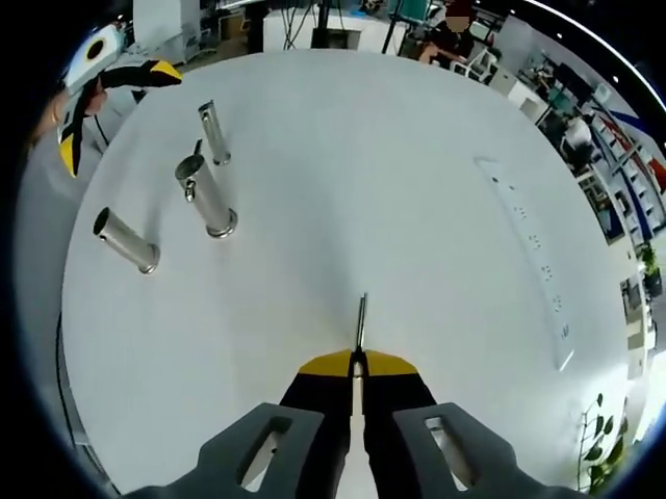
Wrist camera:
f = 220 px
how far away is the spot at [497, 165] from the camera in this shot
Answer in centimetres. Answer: 25.3 centimeters.
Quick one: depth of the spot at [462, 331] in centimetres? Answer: 14.8 centimeters.
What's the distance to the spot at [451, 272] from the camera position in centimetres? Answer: 16.6 centimeters.
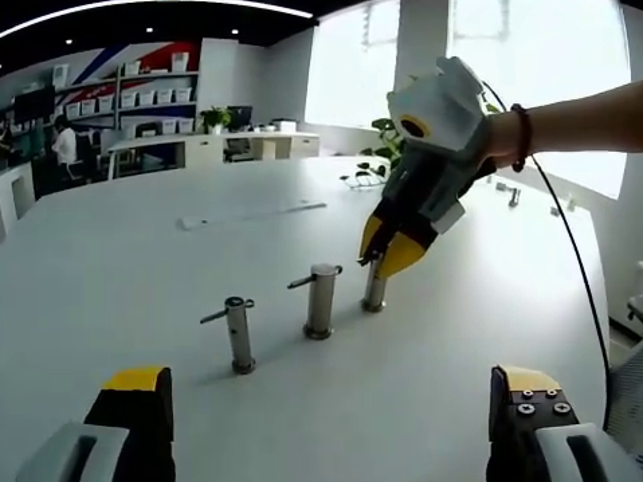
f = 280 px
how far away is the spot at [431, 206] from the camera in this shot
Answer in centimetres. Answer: 23.0 centimeters.
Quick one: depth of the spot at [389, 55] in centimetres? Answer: 279.9 centimeters.
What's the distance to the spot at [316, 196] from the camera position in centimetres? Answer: 65.2 centimeters.
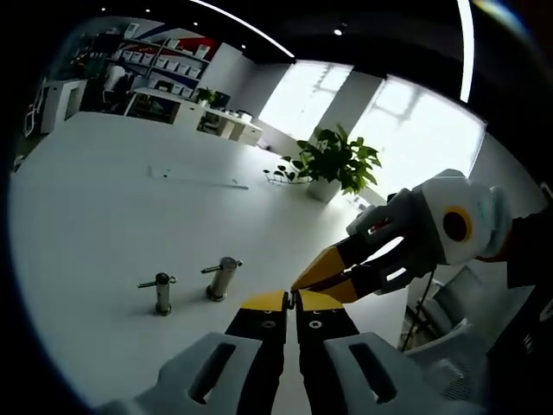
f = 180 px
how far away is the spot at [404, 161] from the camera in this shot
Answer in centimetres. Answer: 201.9 centimeters.
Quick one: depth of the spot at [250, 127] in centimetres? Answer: 307.8 centimeters.
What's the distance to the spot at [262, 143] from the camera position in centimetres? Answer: 388.0 centimeters.
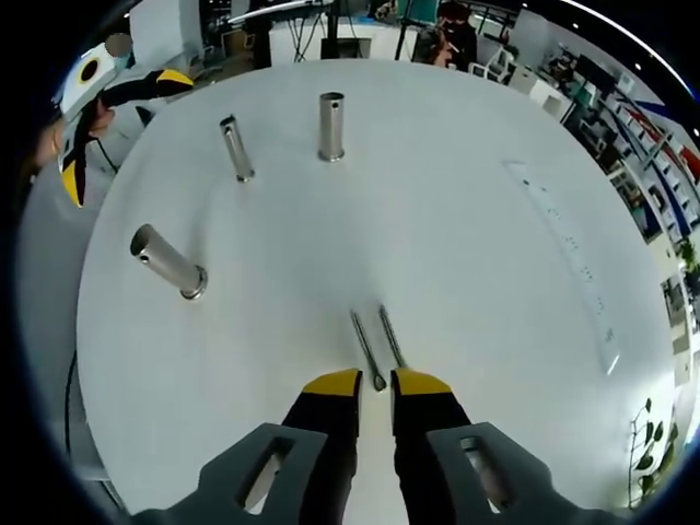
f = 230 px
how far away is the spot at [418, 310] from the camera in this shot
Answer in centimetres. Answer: 14.7 centimeters.
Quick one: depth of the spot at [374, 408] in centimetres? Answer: 11.8 centimeters.
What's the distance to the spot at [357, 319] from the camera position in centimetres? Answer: 14.0 centimeters.
